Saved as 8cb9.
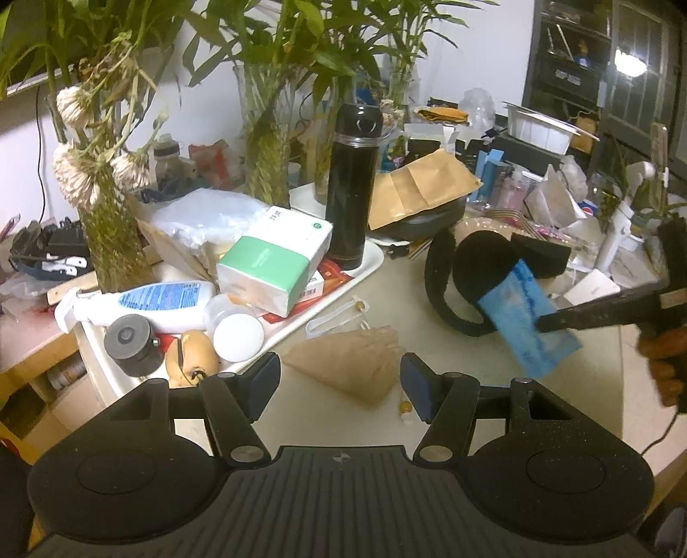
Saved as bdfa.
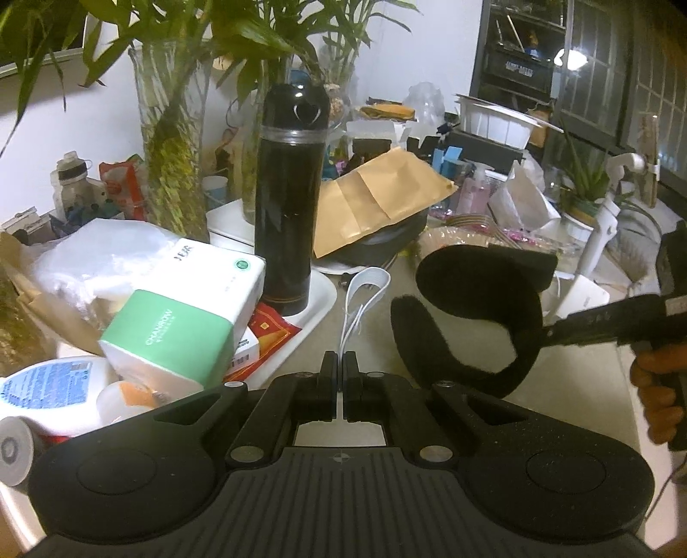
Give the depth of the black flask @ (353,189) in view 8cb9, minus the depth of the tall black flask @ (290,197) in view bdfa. 12.4 centimetres.
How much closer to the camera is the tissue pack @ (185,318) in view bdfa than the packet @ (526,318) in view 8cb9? 10.0 centimetres.
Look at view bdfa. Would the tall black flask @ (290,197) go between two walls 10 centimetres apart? Yes.
